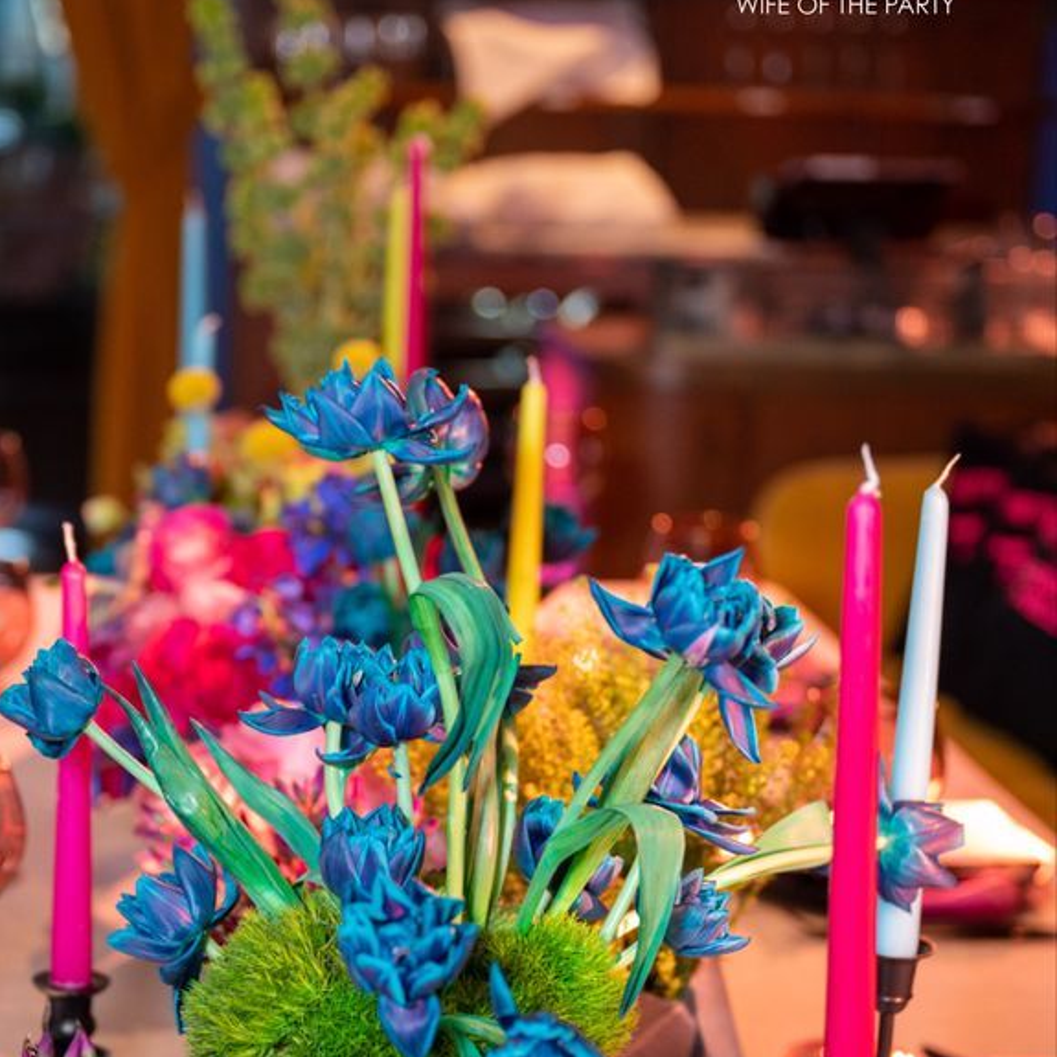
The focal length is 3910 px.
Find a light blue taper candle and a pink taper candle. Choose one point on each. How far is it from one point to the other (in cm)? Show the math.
Light blue taper candle: pixel (920, 699), depth ≈ 141.8 cm
Pink taper candle: pixel (850, 949), depth ≈ 121.0 cm
Gap across the image ≈ 9.5 cm
Depth gap = 141.8 - 121.0 = 20.8 cm
Straight-line distance = sqrt(gap across the image^2 + depth gap^2) = sqrt(9.5^2 + 20.8^2) = 22.9 cm
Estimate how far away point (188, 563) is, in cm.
198.9
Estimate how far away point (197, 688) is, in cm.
191.4
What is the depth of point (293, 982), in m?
1.33
